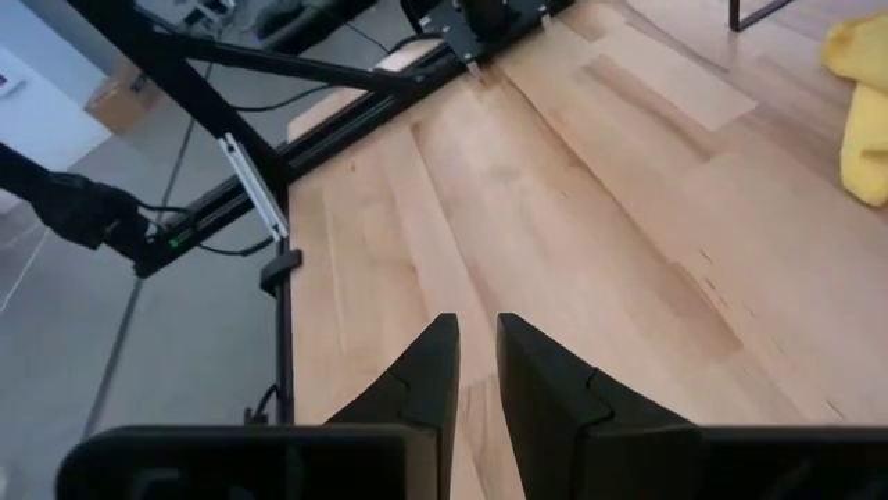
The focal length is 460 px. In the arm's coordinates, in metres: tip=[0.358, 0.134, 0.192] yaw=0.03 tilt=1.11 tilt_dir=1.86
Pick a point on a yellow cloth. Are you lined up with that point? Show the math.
Yellow cloth: pixel (855, 49)
Where the gripper would land if lowered vertically: (632, 495)
Offset right in the picture: about 0.228 m
Offset up in the picture: about 0.272 m
Picture right, in the arm's axes = (cos(yaw), sin(yaw)) = (cos(0.03), sin(0.03)) = (1.000, 0.030)
Picture up, in the arm's axes = (-sin(yaw), cos(yaw)) = (-0.030, 1.000)
Move = offset right * picture right + offset up * picture up = 0.228 * (1.000, 0.030) + 0.272 * (-0.030, 1.000) = (0.220, 0.279) m
Goal = tip + move = (0.358, 0.134) + (0.220, 0.279) = (0.578, 0.413) m
Distance to move = sqrt(0.220^2 + 0.279^2) = 0.355 m
Lined up (within 0.02 m)? 0.355 >= 0.02, so no
